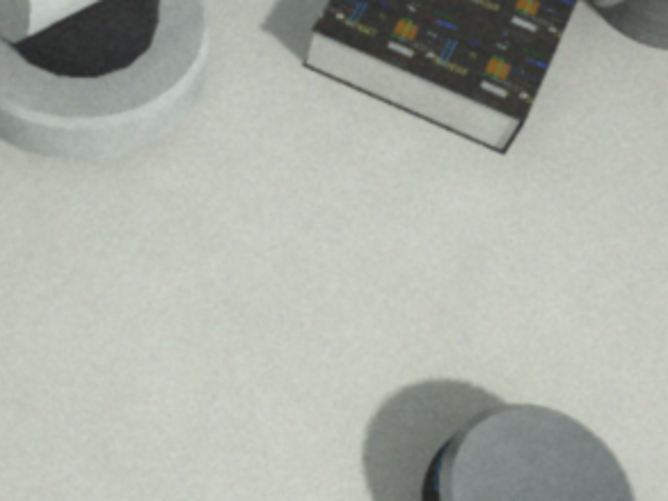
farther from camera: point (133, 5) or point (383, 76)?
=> Point (383, 76).
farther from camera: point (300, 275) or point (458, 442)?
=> Point (300, 275).
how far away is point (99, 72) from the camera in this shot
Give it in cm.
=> 45.7 centimetres.
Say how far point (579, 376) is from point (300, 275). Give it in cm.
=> 14.4 centimetres.
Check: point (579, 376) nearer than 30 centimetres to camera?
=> No.
